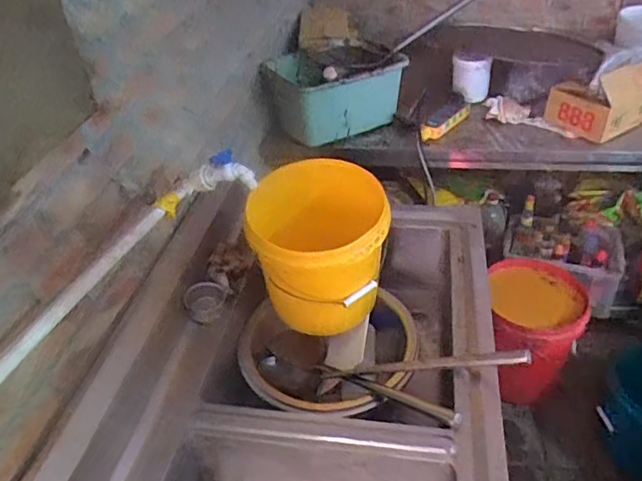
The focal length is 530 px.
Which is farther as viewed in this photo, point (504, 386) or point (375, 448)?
point (504, 386)

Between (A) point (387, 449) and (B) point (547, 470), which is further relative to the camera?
(B) point (547, 470)

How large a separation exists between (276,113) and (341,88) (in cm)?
20.6

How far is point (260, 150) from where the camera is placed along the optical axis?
1599mm

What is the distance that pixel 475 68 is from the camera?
1.577 m

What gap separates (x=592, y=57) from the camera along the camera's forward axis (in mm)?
1465

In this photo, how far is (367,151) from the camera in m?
1.538

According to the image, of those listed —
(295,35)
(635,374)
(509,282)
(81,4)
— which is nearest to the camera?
(81,4)

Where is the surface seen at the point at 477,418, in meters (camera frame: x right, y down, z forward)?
(0.252, 0.288, 0.857)

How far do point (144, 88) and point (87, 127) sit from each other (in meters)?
0.195

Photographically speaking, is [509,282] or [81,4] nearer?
[81,4]

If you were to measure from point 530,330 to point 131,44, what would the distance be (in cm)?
129.8

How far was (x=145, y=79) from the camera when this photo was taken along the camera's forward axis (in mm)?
922

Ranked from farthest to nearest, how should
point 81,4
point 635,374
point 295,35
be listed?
point 295,35 → point 635,374 → point 81,4

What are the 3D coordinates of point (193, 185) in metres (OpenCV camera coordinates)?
(-0.205, -0.089, 0.856)

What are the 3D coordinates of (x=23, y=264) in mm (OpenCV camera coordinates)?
(-362, 30, 646)

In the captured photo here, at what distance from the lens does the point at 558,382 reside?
5.407 feet

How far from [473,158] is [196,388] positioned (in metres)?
0.968

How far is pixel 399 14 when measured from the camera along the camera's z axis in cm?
210.5

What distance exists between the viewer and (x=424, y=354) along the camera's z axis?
1165mm

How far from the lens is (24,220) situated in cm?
64.1

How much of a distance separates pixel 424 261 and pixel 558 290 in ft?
1.852

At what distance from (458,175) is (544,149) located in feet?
0.993
